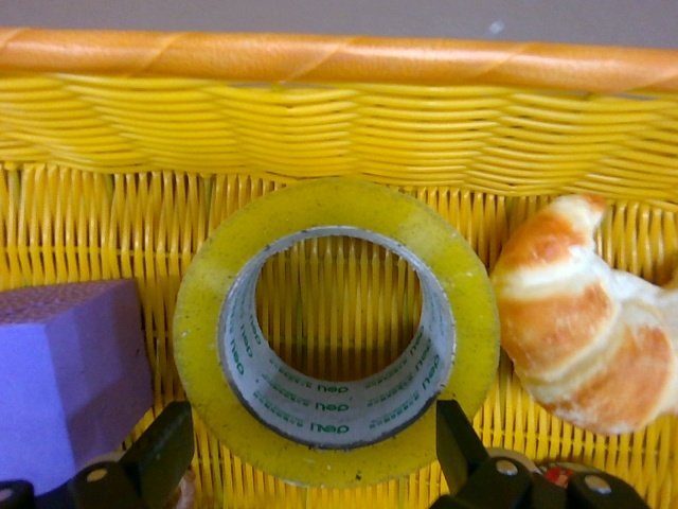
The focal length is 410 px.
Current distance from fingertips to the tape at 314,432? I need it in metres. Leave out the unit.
0.011

